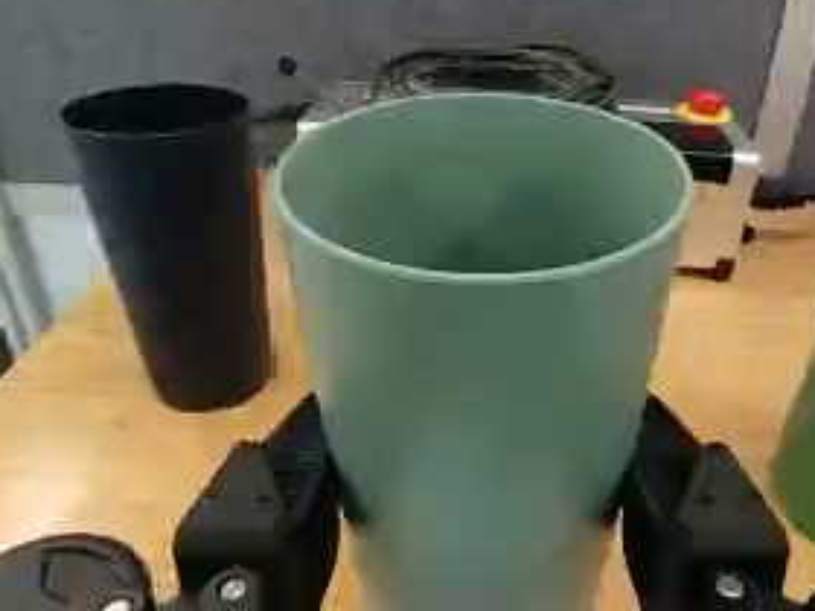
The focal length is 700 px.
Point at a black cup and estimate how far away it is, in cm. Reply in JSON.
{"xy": [164, 152], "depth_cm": 31.1}
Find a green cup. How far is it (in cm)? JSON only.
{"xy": [481, 240], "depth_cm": 17.7}
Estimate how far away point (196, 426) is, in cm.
38.8
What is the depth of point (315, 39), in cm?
68.4
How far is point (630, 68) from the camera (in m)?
0.684
